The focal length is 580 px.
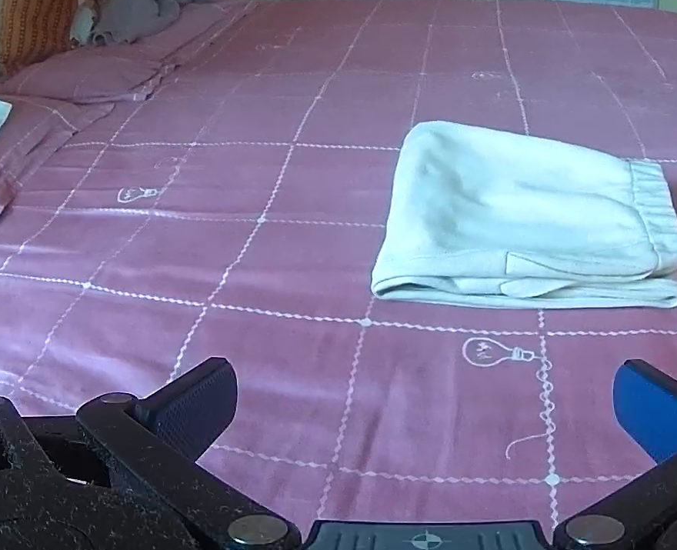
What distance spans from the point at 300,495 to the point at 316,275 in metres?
0.232

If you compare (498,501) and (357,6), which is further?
(357,6)

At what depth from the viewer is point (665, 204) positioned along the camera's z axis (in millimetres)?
483

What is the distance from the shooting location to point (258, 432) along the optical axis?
40.7 centimetres

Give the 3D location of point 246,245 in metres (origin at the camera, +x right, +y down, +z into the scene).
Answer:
(-0.097, -0.030, 0.600)

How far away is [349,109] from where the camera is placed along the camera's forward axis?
0.806 m

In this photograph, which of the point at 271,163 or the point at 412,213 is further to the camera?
the point at 271,163

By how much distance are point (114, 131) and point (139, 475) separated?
86.0 cm

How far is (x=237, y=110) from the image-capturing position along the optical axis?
0.838 m

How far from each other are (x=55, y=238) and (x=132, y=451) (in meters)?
0.652

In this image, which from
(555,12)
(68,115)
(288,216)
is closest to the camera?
(288,216)

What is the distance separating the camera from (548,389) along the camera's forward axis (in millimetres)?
406

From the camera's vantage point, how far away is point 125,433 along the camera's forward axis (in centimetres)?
8.9

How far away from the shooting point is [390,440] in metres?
0.392

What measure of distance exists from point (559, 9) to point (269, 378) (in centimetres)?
117.8

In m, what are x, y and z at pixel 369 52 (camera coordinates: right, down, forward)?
(0.051, -0.412, 1.019)

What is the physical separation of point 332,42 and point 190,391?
3.606 ft

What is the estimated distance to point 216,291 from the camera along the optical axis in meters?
0.542

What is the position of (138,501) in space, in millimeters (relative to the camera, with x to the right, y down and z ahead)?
(-27, 30, 69)

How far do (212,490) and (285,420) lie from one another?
0.349 meters

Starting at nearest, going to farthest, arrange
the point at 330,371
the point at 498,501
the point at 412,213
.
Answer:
1. the point at 498,501
2. the point at 330,371
3. the point at 412,213

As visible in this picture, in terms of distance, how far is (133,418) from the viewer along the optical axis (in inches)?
3.74
